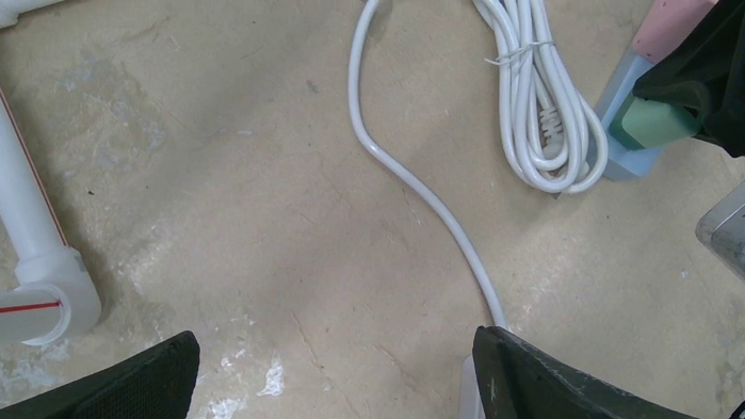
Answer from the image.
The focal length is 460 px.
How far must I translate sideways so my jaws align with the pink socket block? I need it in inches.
right 7.4 inches
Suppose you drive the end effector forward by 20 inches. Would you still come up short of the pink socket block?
no
